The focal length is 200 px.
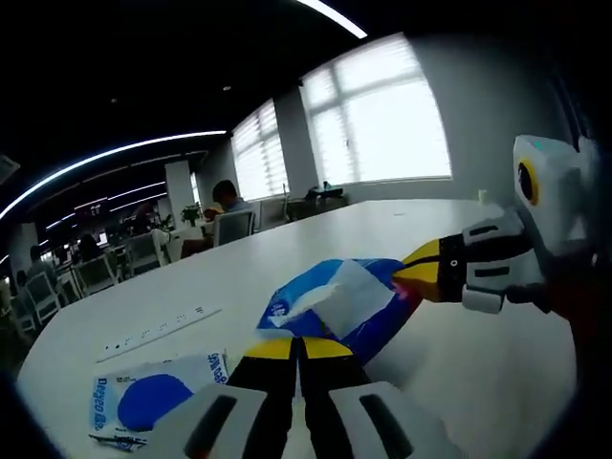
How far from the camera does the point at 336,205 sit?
7.744 feet

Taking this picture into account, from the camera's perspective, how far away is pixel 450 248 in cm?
14.0

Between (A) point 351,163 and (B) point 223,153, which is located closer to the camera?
(A) point 351,163

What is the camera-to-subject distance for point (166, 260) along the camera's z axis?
2512 millimetres

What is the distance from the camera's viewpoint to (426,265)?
0.15 metres

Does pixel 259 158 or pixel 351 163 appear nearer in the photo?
pixel 351 163

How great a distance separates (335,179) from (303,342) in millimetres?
2745

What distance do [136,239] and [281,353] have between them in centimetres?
314.7

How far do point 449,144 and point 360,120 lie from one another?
111.8cm

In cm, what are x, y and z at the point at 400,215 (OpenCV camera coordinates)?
(48.1, -13.7, 91.8)

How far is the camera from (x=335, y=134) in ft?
7.87

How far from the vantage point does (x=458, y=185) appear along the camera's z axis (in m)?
1.38

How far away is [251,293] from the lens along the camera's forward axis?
1.325ft

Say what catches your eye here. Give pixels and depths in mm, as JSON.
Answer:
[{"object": "white worktop", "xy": [287, 249], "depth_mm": 691}, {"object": "white power strip", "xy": [158, 332], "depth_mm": 279}]

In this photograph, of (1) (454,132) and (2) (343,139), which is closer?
(1) (454,132)

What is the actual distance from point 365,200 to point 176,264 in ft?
6.84

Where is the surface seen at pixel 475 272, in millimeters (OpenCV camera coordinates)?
(121, 20, 103)

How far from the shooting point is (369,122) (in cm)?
195.0
